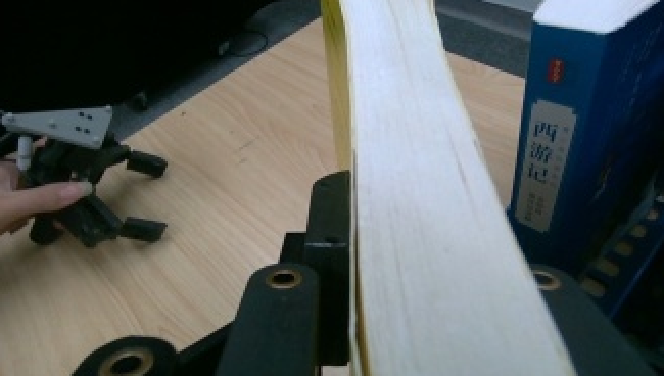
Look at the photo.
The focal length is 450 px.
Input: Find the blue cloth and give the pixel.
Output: No blue cloth in view, so I can't say.
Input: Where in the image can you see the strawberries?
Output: I don't see the strawberries anywhere in the frame.
Input: Where in the image do you see the blue book, and how far from the camera (in centimetres)?
Output: (x=620, y=88), 18.5 cm
